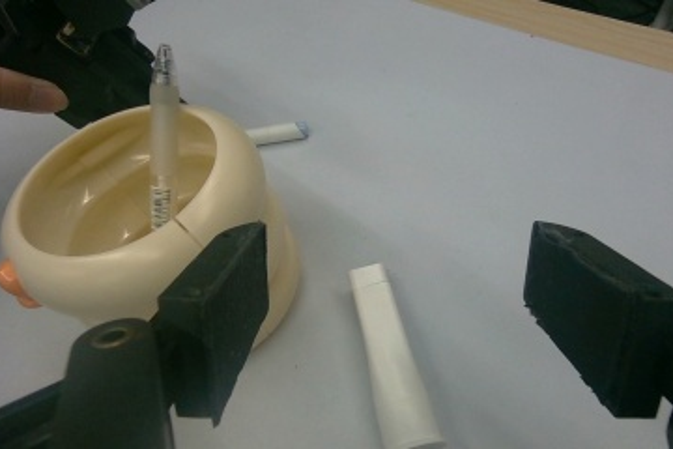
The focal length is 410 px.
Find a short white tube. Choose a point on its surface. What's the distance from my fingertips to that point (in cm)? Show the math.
Where the fingertips would meet: at (392, 247), depth ≈ 11.2 cm
Short white tube: at (389, 373), depth ≈ 17.7 cm
Forward = object depth − fingertip depth = 17.7 − 11.2 = 6.5 cm
Right of the fingertips ≈ 0.4 cm
Down from the fingertips ≈ 5.9 cm
Total distance = √(forward² + right² + down²) = √(6.5² + 0.4² + 5.9²) = 8.8 cm
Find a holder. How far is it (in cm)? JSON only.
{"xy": [236, 176], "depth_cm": 15.6}
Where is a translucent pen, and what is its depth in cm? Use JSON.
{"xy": [161, 141], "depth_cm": 17.2}
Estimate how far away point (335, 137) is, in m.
0.300
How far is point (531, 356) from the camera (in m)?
0.193
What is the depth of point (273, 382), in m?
0.201
